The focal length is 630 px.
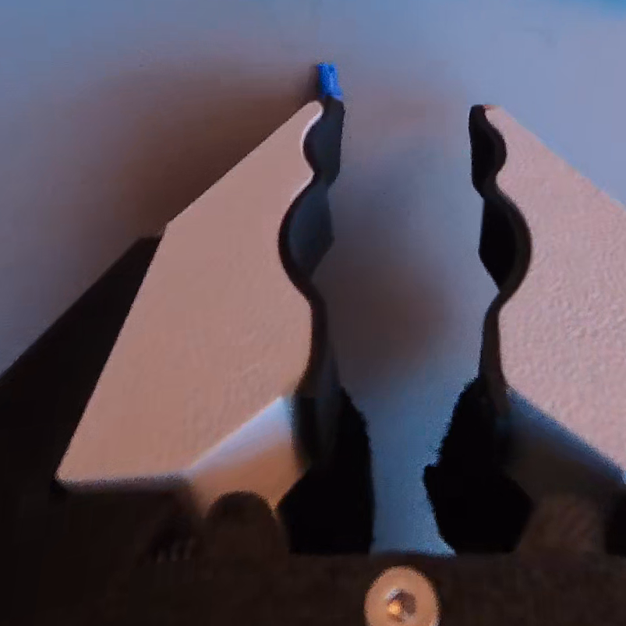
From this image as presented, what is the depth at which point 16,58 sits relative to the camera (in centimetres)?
15.6

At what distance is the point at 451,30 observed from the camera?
0.499ft

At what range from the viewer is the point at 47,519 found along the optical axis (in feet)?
0.23

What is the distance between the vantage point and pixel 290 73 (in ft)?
0.51

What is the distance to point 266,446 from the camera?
74 mm
